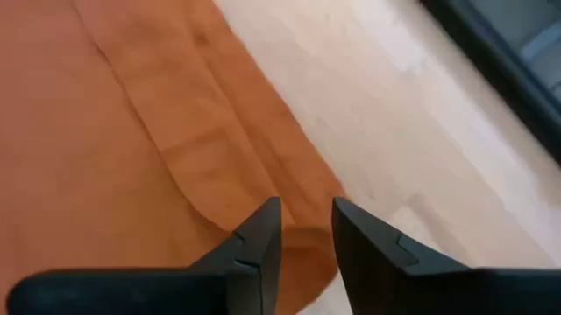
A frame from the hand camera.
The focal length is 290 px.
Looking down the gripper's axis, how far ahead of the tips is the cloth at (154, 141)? Approx. 5.7 cm.
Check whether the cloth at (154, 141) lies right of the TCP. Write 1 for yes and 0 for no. 0
